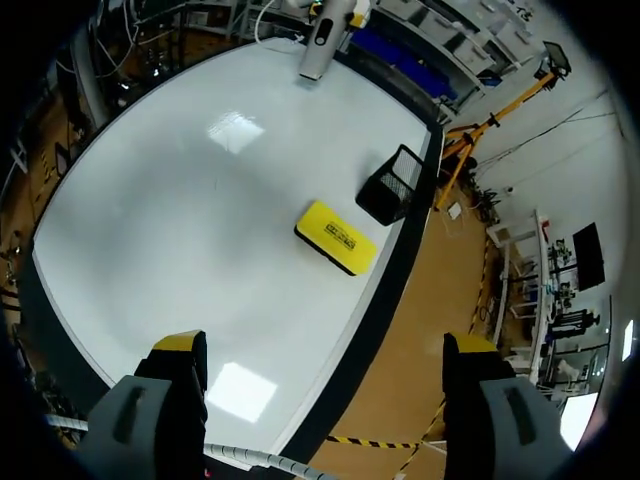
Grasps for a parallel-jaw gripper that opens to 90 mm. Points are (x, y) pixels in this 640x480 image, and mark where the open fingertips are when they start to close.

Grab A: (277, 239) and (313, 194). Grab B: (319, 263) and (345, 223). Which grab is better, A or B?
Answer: B

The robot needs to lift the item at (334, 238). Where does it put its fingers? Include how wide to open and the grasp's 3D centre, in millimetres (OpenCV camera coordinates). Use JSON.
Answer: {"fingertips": [[309, 262], [339, 214]], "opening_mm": 86, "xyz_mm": [1, -11, 288]}

